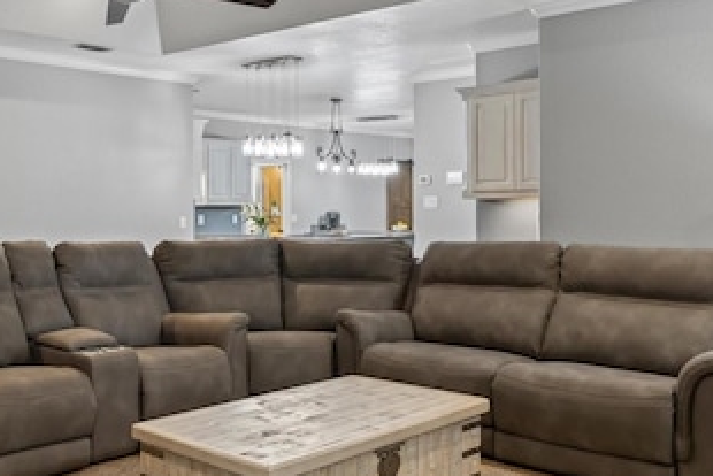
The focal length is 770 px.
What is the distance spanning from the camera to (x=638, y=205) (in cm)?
576

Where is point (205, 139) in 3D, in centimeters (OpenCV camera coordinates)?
(-219, -143, 1095)

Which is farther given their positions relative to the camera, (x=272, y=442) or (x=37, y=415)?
(x=37, y=415)

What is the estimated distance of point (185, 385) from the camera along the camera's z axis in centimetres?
400

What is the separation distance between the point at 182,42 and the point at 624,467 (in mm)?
4914

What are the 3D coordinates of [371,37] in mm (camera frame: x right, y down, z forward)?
(92, -1637, 6421)

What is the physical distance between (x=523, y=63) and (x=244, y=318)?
3.81 meters

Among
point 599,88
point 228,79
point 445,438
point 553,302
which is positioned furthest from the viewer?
point 228,79

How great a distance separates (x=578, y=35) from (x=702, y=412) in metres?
3.25

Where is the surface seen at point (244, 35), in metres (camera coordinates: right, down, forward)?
(-0.92, -1.65, 6.20)

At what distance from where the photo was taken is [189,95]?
8.12 metres

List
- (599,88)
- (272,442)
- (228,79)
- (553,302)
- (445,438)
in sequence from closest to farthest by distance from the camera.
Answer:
(272,442) → (445,438) → (553,302) → (599,88) → (228,79)

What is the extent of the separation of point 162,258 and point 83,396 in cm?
148

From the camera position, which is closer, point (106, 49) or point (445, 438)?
point (445, 438)

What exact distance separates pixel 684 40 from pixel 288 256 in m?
2.93

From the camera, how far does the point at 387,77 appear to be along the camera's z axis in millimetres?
8297

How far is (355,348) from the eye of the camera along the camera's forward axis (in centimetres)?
446

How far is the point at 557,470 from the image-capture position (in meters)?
3.75

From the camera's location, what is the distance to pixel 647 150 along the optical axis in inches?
224

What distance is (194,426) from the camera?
277cm

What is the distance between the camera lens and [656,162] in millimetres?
5659

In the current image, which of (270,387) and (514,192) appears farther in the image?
(514,192)

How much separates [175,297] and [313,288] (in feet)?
3.02
